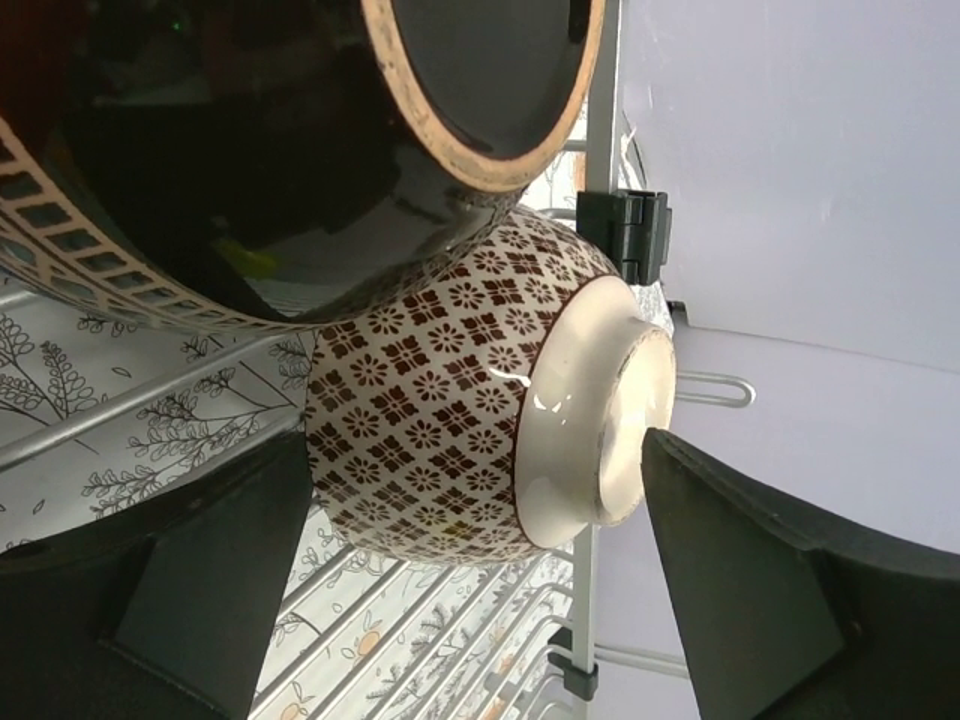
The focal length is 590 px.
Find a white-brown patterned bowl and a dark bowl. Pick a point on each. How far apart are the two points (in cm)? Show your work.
White-brown patterned bowl: at (482, 411), depth ~ 12.8 cm
Dark bowl: at (225, 165), depth ~ 6.0 cm
Offset in the image plane ~ 4.0 cm
Depth offset = 12.8 - 6.0 = 6.8 cm
Straight-line distance = sqrt(offset in the image plane**2 + depth offset**2) = sqrt(4.0**2 + 6.8**2) = 7.9 cm
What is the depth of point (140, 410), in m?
0.15
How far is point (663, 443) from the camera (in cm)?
13.2
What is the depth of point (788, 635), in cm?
7.8
